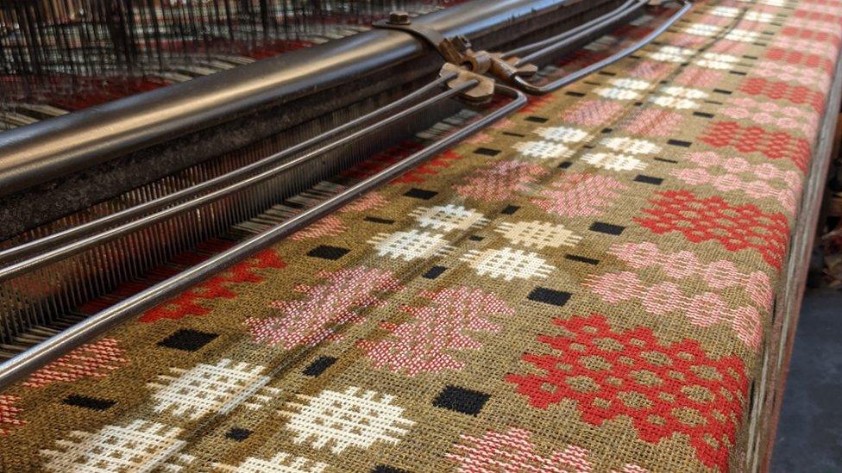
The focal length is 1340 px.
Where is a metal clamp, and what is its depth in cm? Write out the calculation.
Pixel: (463, 59)
Edges: (377, 21), (513, 82)
Size in pixels = √((513 - 377)² + (82 - 21)²) = 149 px
Real size ≈ 17.0 cm
Distance = focal length · real size / size in pixels = 1340 · 17.0 / 149 = 152.9 cm
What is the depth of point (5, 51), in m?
1.188
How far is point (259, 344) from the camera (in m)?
1.050
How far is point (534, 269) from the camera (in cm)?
119.2
